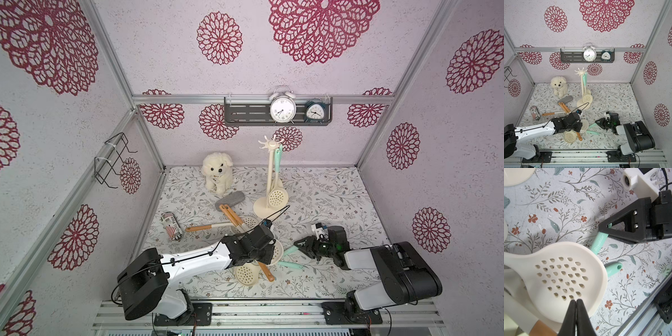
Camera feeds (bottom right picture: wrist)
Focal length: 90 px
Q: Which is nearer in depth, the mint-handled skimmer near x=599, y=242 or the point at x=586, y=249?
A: The point at x=586, y=249
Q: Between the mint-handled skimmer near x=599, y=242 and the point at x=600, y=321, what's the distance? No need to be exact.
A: About 153 mm
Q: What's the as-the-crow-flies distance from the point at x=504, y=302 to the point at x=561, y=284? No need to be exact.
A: About 72 mm
